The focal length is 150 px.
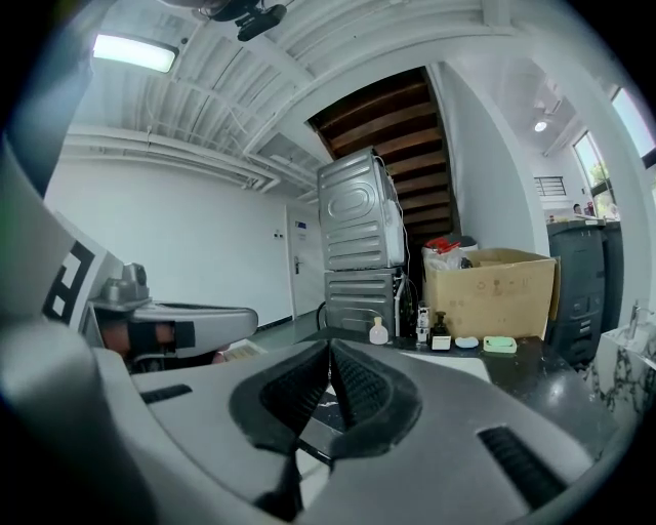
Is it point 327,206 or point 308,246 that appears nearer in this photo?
point 327,206

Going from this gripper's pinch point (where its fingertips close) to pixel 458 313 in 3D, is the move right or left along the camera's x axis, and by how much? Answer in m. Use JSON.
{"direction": "right", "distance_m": 0.491}

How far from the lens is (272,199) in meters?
2.485

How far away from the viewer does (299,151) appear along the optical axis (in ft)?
6.257

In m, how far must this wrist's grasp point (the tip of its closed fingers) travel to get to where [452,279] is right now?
0.584

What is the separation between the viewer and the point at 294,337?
2.018 m

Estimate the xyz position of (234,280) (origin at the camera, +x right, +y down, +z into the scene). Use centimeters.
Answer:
(-131.7, 24.8, 192.8)

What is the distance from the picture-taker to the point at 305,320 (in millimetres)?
2617

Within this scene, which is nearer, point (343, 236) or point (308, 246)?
point (343, 236)

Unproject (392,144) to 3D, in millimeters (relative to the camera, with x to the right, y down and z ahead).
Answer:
(673, -1285, 1374)

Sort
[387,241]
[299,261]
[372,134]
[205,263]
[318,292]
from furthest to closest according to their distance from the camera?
[318,292] > [299,261] > [205,263] > [372,134] > [387,241]

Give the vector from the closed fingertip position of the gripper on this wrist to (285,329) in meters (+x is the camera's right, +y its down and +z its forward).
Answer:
(-0.693, 1.005, 2.169)

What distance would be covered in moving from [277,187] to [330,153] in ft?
4.472

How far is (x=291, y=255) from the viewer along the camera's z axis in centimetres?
272.6

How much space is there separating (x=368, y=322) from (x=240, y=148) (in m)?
2.503

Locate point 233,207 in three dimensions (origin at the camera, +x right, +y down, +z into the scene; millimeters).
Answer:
(-1402, -795, 1965)

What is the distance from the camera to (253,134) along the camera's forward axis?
4.604 ft

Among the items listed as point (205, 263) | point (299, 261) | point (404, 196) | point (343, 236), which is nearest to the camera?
point (343, 236)

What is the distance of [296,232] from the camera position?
112.52 inches

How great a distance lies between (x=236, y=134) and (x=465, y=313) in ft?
8.509

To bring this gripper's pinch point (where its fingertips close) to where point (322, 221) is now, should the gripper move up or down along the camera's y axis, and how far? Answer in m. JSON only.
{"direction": "up", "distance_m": 0.354}

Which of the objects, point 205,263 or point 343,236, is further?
point 205,263

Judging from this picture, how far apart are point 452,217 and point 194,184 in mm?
3631

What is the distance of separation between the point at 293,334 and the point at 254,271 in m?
1.102

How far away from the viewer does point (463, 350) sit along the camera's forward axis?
389 mm

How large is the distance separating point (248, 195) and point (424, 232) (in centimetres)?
283.3

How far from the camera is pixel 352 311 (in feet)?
3.334
